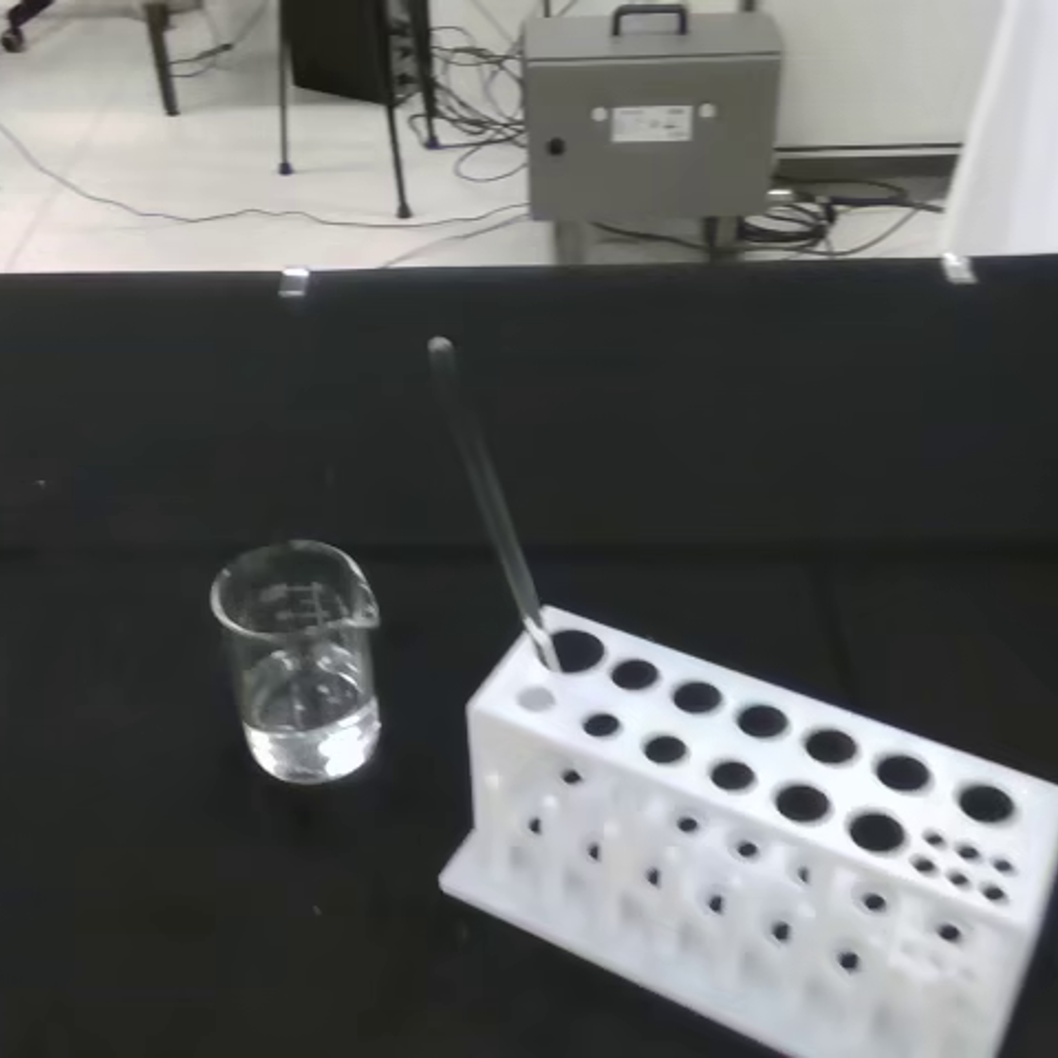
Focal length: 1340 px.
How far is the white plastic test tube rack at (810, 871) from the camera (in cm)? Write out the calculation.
Physical size ≈ 22.6 cm
Opposite edges: (473, 760), (1027, 957)
Size in the image = √((1027 - 473)² + (957 - 760)²) = 588 px
Depth = focal length × physical size / size in the image = 1340 × 22.6 / 588 = 51.5 cm
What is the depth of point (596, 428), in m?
0.87
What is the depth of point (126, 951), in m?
0.57
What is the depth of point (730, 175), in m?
2.44
